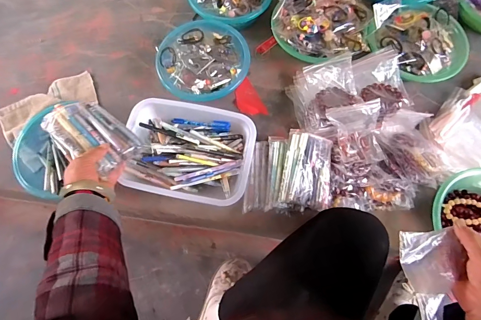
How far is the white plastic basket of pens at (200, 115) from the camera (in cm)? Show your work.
Edge pixels: (126, 126), (253, 152)
Physical size ≈ 29.2 cm
Size in the image = √((253 − 126)² + (152 − 126)²) = 130 px
Focal length ≈ 310 px
Distance from the camera = focal length × physical size / size in the image = 310 × 29.2 / 130 = 69.6 cm
